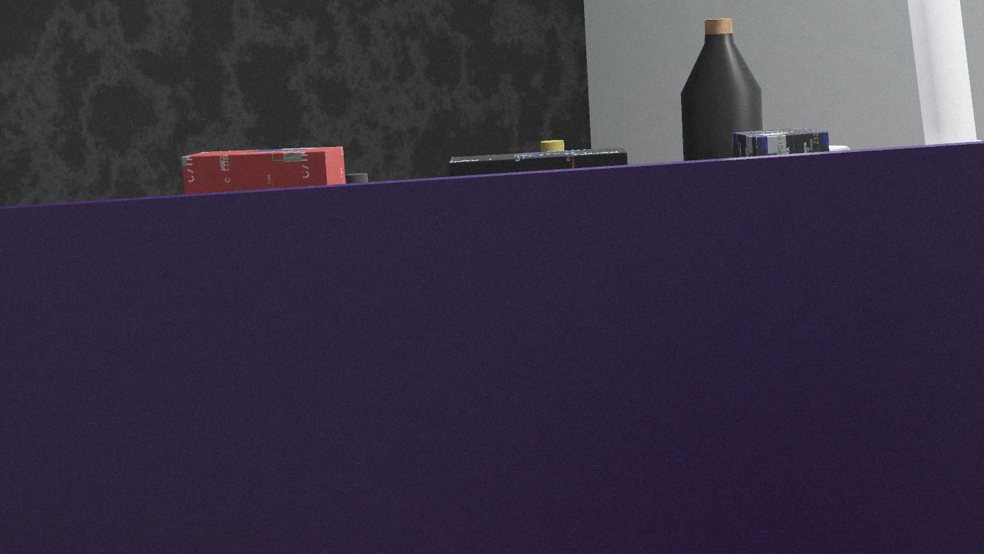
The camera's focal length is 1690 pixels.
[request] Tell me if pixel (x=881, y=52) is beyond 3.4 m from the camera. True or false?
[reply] True
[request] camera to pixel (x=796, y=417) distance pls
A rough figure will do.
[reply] It's about 1.5 m away.
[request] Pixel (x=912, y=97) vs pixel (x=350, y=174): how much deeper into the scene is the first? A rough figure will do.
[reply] 2.6 m.
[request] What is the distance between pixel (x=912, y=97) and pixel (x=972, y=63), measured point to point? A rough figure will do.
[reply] Just about 0.2 m.
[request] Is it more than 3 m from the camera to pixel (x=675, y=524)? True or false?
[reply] False
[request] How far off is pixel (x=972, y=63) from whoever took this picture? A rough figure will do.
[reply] 4.8 m from the camera.
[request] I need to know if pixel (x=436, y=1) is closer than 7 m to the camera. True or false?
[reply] True
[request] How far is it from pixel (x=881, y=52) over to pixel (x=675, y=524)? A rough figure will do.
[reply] Approximately 3.7 m.
